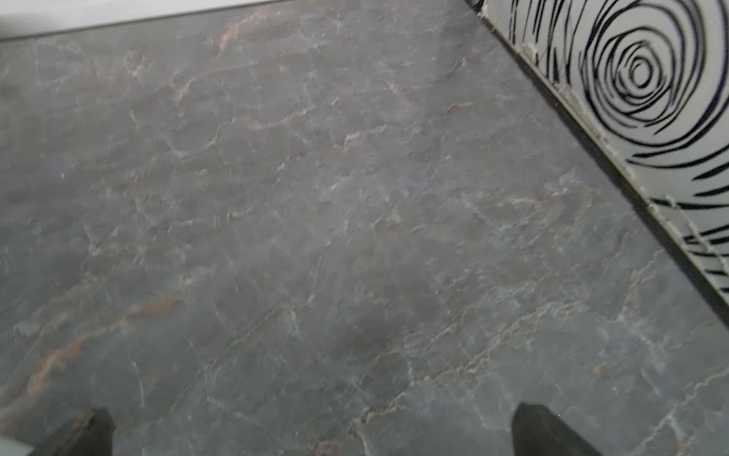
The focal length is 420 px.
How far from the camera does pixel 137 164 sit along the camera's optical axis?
262 mm

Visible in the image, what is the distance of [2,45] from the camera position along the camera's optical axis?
0.316 m

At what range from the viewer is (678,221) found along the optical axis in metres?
0.322

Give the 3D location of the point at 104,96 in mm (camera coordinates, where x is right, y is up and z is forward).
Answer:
(-204, 96, 295)

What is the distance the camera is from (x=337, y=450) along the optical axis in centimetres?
19.0

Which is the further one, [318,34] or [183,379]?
[318,34]

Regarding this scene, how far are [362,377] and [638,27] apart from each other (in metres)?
0.300

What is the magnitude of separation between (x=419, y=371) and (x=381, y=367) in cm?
1.8

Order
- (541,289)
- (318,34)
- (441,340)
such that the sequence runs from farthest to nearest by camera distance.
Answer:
(318,34)
(541,289)
(441,340)

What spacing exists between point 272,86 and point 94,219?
0.512ft

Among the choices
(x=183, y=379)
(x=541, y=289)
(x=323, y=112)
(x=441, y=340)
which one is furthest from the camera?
(x=323, y=112)

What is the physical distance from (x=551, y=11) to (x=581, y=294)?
26.4cm

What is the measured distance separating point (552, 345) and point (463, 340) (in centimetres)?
4.3

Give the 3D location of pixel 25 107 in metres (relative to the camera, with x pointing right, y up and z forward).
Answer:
(-0.261, 0.086, 0.282)

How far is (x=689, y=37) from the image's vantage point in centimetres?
28.2

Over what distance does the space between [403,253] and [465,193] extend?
5.9 cm

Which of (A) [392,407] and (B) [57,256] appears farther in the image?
(B) [57,256]

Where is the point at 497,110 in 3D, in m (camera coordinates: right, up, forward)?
(0.096, 0.082, 0.314)

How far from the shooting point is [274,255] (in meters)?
0.236

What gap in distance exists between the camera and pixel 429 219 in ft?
0.847

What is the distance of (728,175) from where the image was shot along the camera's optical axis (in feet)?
0.931

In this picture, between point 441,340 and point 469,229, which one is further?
point 469,229

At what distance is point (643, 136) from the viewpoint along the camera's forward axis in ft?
1.085
